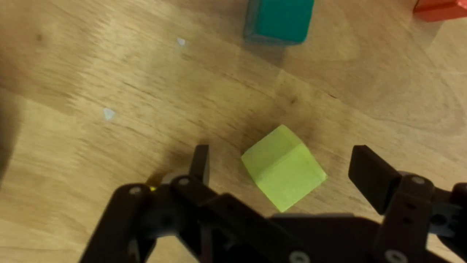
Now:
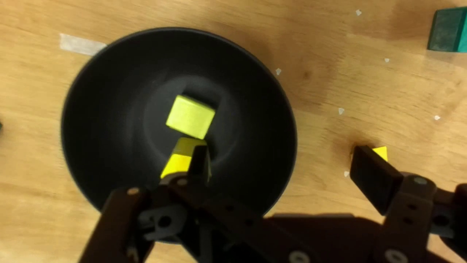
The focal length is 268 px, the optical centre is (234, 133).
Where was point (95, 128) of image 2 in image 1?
out of view
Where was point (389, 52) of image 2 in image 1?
[185, 29]
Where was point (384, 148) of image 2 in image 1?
hidden
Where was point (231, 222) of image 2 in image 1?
on the gripper
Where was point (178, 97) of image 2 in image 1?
out of view
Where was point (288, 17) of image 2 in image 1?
out of view
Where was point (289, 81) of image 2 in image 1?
[8, 45]
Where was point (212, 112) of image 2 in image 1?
out of view
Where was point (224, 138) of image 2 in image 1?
out of view
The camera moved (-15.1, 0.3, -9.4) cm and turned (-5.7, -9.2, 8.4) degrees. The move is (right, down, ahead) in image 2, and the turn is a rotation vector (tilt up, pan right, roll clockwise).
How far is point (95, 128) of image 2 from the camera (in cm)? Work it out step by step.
In image 1: out of view, so can't triangulate
Estimated depth: about 21.5 cm
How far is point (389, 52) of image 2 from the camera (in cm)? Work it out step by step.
In image 1: (185, 29)
Lens distortion: small
With the camera's turn undone = (185, 29) rotated by (5.7, 9.2, -8.4) degrees = (210, 5)
Disparity in x = 210 - 389 = -179 px
Pixels from centre = 210 - 234 = -24 px
Depth = (focal length * move right - pixels from centre * move ahead) / disparity = (268 * (-15.1) - (-24) * (-9.4)) / (-179) = (-4046.8 - 225.6) / (-179) = -4272.4 / (-179) = 23.9 cm
